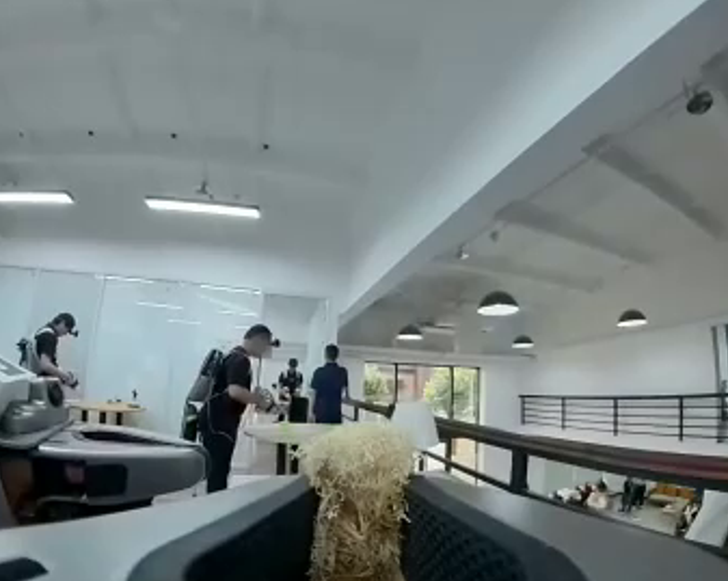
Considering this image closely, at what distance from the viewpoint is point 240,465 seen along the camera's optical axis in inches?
141.98

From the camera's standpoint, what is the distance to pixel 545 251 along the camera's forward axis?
5.373 m

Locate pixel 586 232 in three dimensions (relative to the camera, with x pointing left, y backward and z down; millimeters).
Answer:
(-3637, -4751, -1019)

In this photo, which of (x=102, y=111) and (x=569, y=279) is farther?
(x=569, y=279)

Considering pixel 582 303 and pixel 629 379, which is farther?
pixel 582 303

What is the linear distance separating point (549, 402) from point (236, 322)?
23.858 feet

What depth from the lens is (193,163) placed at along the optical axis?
3658mm

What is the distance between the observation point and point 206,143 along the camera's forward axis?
3523 mm

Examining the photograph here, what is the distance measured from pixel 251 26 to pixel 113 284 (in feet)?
11.681

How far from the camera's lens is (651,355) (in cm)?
491.3

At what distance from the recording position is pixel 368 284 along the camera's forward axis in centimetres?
342.9

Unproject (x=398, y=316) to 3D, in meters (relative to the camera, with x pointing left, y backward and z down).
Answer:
(-0.732, -6.867, 0.544)

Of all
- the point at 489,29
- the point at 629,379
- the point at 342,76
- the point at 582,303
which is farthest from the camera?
the point at 582,303

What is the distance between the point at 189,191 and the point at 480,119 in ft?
12.834

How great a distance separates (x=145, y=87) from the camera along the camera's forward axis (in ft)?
8.778

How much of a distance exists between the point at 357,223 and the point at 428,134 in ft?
6.716

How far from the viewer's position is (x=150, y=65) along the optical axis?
2.460 metres

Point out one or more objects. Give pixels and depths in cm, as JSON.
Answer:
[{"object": "scrubber", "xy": [359, 528], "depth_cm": 8.6}]
